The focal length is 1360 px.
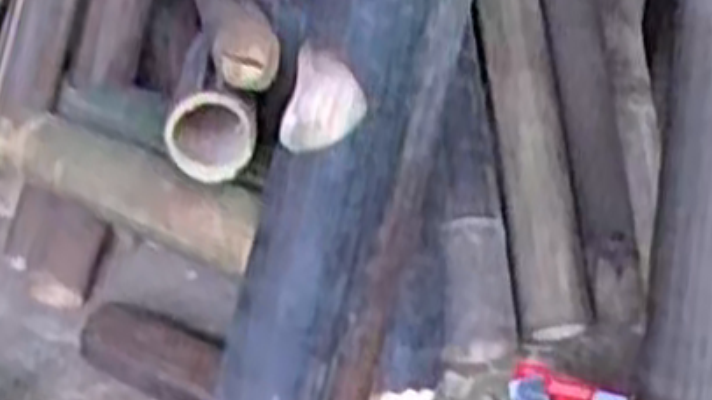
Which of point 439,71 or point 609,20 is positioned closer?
point 439,71

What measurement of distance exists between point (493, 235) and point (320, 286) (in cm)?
31.4

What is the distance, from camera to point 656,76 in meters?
1.18

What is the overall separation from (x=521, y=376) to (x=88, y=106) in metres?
0.39

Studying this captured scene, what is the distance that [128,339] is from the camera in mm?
1094

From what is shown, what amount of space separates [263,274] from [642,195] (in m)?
0.43

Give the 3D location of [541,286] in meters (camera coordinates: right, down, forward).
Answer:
(0.150, 0.071, 1.095)

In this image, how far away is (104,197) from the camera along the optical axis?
94.2cm

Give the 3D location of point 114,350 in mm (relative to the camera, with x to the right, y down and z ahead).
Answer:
(-192, 120, 1109)

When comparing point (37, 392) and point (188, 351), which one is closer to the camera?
point (188, 351)

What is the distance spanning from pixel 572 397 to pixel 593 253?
0.20 m

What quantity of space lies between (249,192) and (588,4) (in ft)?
1.49

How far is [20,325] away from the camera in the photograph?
4.096ft

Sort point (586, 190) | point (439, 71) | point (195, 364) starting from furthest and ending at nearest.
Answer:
point (586, 190), point (195, 364), point (439, 71)

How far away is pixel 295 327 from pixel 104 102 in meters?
0.33

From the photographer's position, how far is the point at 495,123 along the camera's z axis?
1.15 metres

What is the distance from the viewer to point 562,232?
111.6 centimetres

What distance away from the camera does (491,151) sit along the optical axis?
1.14 m

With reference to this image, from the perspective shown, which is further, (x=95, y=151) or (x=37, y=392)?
(x=37, y=392)

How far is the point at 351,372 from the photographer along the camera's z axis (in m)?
0.89

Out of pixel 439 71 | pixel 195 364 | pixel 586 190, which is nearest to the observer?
pixel 439 71

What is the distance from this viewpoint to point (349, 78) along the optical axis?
0.85 m

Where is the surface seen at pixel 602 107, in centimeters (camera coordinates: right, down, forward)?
(21.5, -8.0, 117.3)
